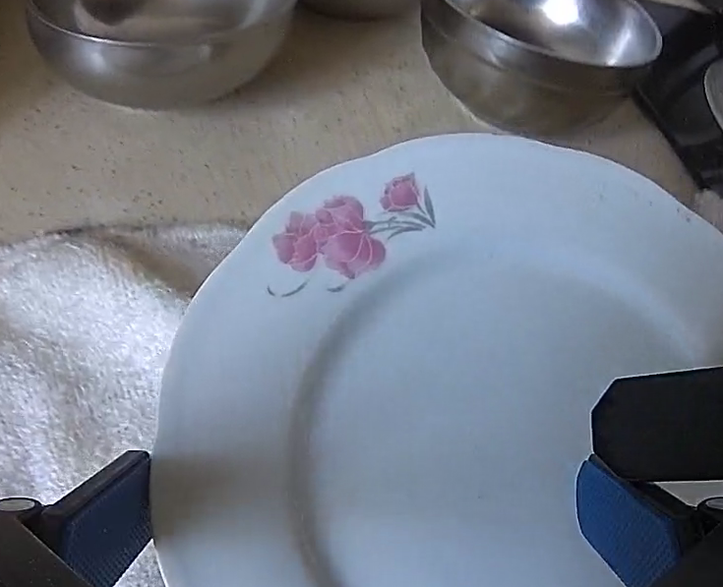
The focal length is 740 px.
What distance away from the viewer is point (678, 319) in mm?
179

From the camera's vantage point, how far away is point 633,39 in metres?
0.310

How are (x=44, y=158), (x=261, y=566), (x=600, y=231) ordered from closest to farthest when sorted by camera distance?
(x=261, y=566)
(x=600, y=231)
(x=44, y=158)

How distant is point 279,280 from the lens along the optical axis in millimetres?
163

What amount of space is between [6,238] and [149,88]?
0.250 feet

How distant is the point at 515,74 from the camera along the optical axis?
27.6 centimetres

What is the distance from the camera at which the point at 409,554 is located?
0.145m

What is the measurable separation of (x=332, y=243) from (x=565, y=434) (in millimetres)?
69

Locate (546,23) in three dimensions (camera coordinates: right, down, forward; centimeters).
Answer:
(8.9, -13.0, 33.2)

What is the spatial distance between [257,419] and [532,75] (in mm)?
189

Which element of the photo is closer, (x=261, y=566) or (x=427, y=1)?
(x=261, y=566)

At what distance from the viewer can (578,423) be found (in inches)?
6.48

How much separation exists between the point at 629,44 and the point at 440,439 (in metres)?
0.237

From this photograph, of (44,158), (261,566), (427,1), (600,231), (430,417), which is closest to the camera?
(261,566)

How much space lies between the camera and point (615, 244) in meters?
0.183

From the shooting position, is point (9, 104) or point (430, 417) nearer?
point (430, 417)

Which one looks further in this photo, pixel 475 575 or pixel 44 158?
pixel 44 158

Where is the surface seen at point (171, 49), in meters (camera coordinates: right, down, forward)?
(-0.068, -0.087, 0.247)

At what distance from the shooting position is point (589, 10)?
32.8 cm

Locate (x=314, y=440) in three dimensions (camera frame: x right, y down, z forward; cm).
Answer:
(-1.0, 3.1, 15.2)

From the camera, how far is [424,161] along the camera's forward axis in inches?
7.15

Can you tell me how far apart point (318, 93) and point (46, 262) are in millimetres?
149

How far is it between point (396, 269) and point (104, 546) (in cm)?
9.2
